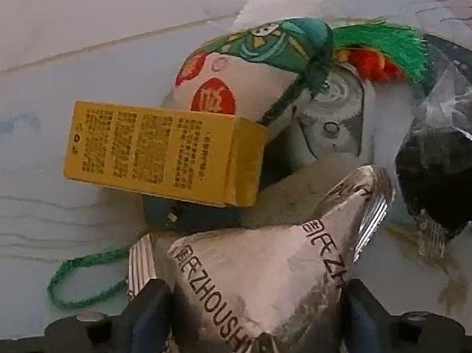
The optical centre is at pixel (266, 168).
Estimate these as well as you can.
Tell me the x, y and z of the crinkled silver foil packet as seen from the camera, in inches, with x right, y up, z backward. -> (0.1, -1.4, -5.0)
